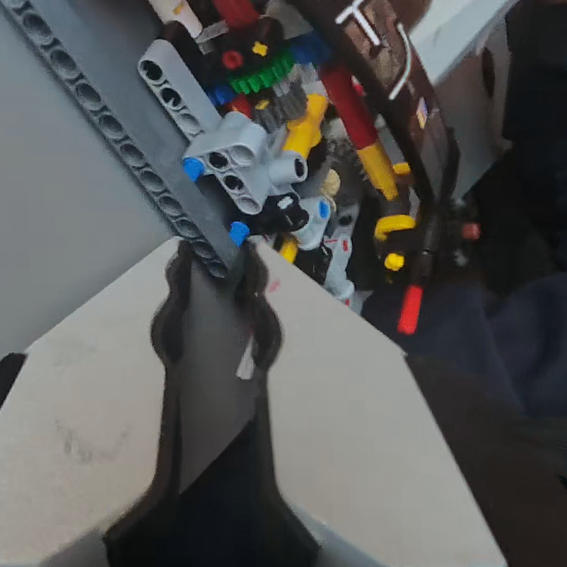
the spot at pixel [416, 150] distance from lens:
14.4 cm
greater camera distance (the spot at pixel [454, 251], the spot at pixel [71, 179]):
the spot at pixel [454, 251]
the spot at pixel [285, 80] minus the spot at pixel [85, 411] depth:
6.3 cm
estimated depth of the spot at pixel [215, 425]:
16.4 cm
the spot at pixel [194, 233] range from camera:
15.2 cm
